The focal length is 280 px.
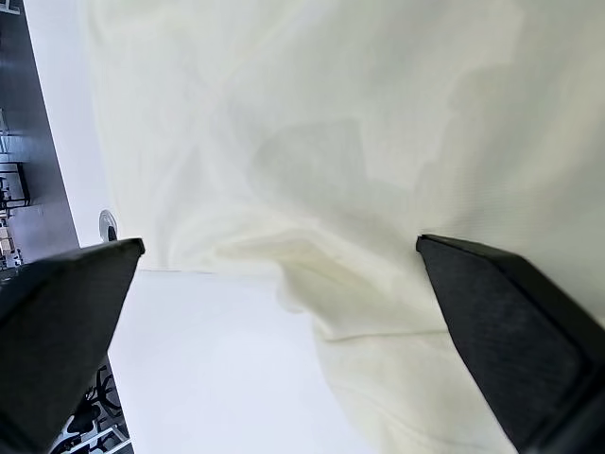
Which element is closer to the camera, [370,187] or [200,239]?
[370,187]

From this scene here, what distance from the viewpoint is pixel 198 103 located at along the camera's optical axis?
0.536 ft

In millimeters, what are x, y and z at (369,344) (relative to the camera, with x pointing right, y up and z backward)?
(28, -44, -120)

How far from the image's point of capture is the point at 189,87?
0.167 metres

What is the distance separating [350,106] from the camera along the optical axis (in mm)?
103

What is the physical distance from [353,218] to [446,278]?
1.63 inches

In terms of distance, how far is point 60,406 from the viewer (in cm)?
6.2

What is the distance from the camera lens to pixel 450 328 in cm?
8.0

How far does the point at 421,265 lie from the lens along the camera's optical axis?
0.101 m

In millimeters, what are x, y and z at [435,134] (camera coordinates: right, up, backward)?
(42, 33, -90)

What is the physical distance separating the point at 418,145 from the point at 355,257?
0.152ft

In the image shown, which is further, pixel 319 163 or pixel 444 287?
pixel 319 163

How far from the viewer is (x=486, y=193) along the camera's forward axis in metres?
0.088

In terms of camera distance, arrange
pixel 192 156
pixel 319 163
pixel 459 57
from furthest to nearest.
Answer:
pixel 192 156 → pixel 319 163 → pixel 459 57

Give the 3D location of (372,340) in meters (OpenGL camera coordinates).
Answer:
(0.030, -0.041, -0.119)

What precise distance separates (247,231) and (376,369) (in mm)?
92

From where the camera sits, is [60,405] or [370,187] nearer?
[60,405]

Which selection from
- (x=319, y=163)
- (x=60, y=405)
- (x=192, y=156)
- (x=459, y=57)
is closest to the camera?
(x=60, y=405)

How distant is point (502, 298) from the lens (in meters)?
0.061

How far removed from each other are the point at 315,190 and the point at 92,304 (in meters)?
0.082

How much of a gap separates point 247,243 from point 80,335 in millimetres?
94

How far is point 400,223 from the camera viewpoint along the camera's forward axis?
10.2cm

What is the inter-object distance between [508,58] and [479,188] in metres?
0.036
